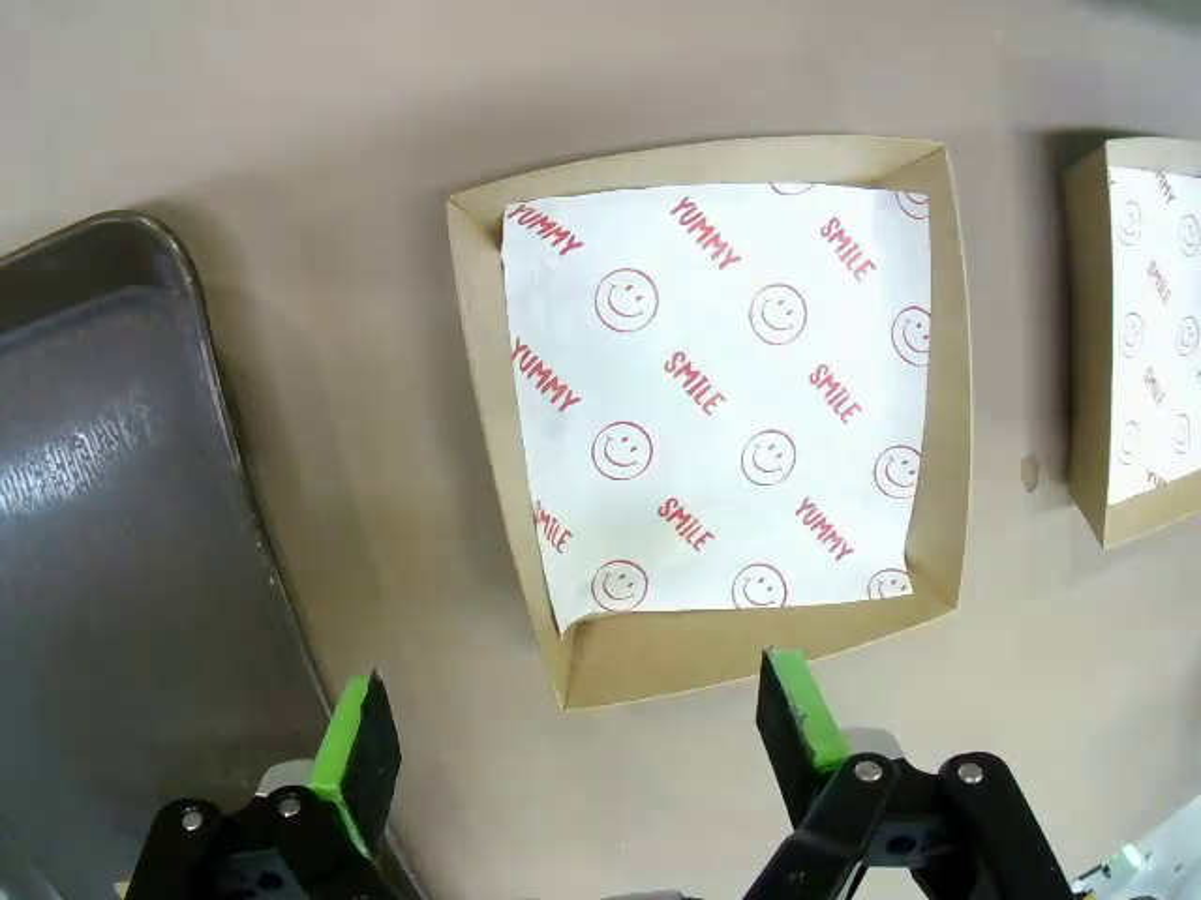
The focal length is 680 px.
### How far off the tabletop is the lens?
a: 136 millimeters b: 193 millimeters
b

